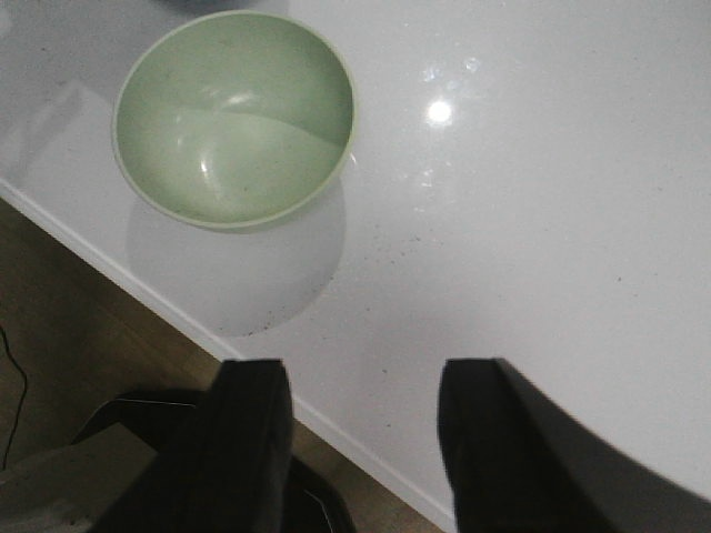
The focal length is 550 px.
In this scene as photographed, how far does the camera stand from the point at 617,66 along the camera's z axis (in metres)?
0.370

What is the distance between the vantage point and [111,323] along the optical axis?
108.9cm

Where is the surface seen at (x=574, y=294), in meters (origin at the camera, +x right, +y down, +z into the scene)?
(0.130, 0.024, 0.322)

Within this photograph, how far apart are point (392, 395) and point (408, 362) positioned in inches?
0.81

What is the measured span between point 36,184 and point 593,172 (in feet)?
1.164

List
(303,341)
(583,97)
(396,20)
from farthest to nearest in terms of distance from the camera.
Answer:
(396,20)
(583,97)
(303,341)

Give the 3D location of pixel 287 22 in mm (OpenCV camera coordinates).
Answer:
(-37, -131, 311)

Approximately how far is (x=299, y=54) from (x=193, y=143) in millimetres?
84

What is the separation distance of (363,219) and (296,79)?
0.095 metres

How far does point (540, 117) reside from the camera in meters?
0.359

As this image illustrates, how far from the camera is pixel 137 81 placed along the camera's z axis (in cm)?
30.7

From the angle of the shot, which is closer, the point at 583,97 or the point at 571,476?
the point at 571,476

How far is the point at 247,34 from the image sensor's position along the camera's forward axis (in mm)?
324

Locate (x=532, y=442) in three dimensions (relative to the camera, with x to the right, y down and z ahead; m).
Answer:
(0.027, 0.029, 0.084)

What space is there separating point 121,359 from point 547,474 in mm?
1109

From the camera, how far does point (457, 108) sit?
0.363m

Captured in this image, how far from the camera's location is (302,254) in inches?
13.13

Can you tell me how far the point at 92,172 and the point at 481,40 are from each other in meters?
0.274

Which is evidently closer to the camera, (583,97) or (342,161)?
(342,161)

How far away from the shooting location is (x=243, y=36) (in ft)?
1.066

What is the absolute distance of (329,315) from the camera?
32.2 cm

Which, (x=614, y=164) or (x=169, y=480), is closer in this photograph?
(x=169, y=480)

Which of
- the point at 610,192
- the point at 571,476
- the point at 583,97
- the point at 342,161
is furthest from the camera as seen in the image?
the point at 583,97
